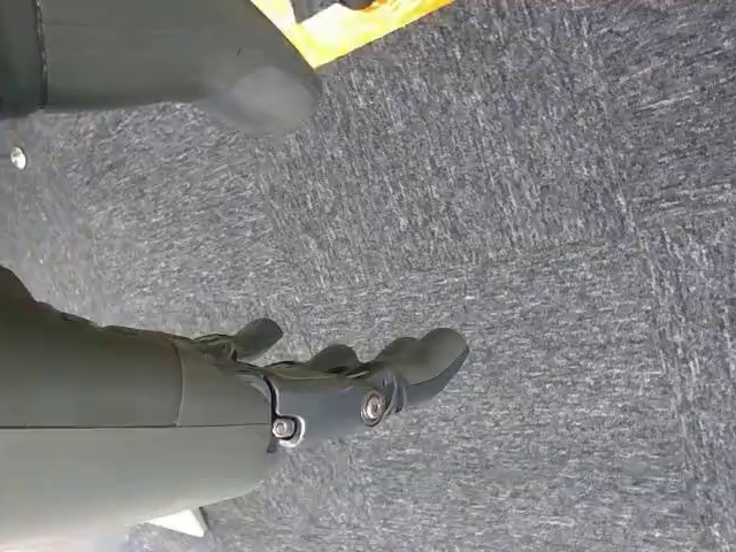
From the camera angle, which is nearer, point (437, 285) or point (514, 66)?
point (514, 66)

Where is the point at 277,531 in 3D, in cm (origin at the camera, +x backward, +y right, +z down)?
(-104.3, -19.4, 54.7)

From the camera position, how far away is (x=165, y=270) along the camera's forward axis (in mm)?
928

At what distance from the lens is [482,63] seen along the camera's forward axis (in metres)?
0.56

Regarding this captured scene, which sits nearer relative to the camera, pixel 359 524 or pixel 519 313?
pixel 519 313

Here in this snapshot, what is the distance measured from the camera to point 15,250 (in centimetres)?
116.9

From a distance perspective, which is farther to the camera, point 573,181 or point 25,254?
point 25,254

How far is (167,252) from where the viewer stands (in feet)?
2.97

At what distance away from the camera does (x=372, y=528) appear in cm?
90.1

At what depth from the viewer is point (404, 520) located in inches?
33.65

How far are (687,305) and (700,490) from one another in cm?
23.7

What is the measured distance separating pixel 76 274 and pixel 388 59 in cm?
87.2

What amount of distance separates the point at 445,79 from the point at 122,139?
59.5 cm

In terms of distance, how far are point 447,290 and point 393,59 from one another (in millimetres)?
298

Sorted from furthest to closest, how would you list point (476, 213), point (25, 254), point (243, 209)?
point (25, 254)
point (243, 209)
point (476, 213)

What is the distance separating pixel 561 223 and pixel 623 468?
32.7 centimetres

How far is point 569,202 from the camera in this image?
22.46 inches

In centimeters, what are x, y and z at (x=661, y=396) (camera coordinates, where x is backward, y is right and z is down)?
(-59.8, 33.8, 13.9)

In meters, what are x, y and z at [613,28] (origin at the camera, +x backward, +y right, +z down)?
(-0.499, 0.236, -0.240)

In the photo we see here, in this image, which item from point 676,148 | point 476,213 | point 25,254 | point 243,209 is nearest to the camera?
point 676,148

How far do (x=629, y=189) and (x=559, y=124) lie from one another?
0.10 m

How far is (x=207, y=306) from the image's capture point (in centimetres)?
90.2

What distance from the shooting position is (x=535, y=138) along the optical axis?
563 mm
